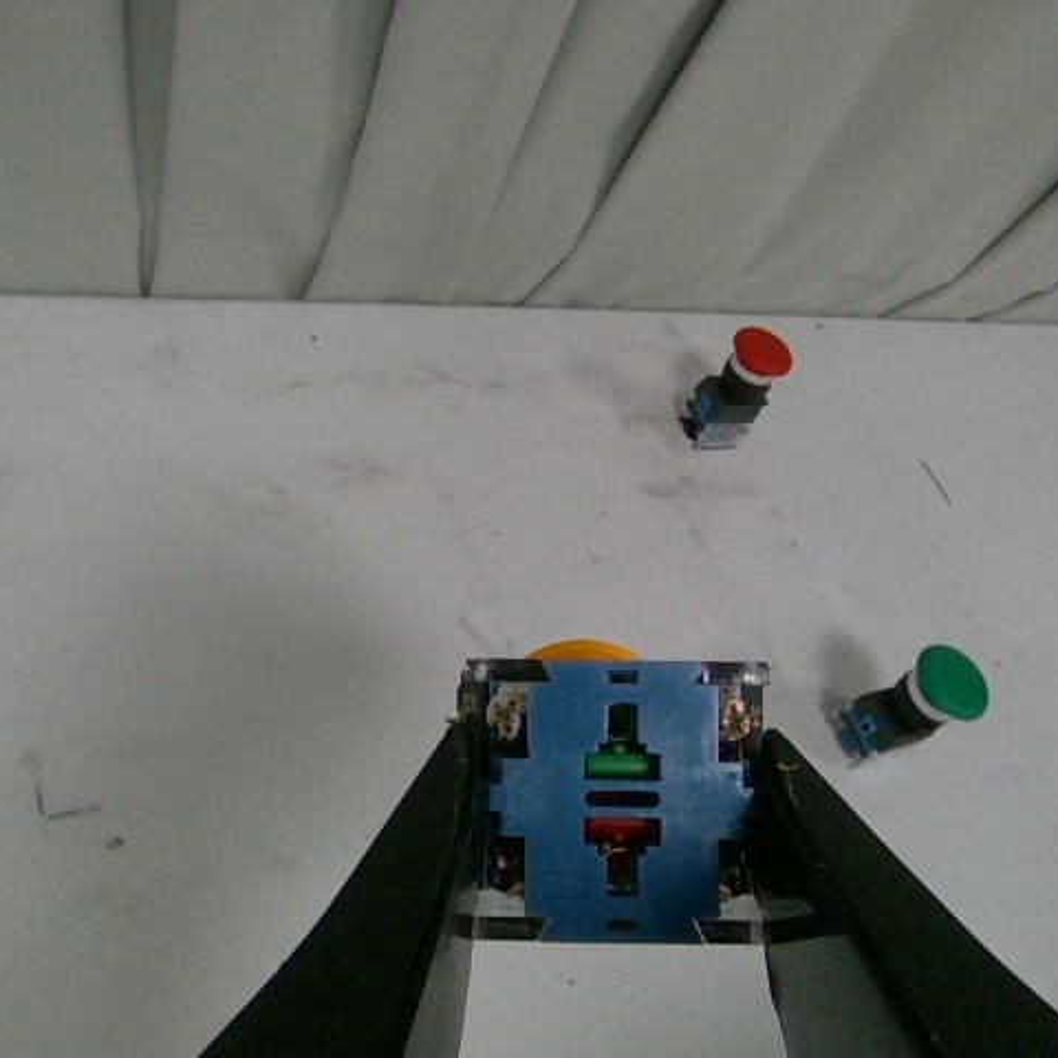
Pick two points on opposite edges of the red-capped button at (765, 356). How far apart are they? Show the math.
Physical size ≈ 3.6 cm
Endpoints: (740, 331), (783, 374)
Size in pixels = √((783 − 740)² + (374 − 331)²) = 61 px
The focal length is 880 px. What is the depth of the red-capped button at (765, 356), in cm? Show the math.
Depth = focal length × physical size ÷ size in pixels = 880 × 3.6 ÷ 61 = 51.9 cm
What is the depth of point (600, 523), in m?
0.491
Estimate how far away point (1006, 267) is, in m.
0.666
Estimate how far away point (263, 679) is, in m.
0.375
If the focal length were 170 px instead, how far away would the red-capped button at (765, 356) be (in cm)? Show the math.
Depth = focal length × physical size ÷ size in pixels = 170 × 3.6 ÷ 61 = 10.0 cm
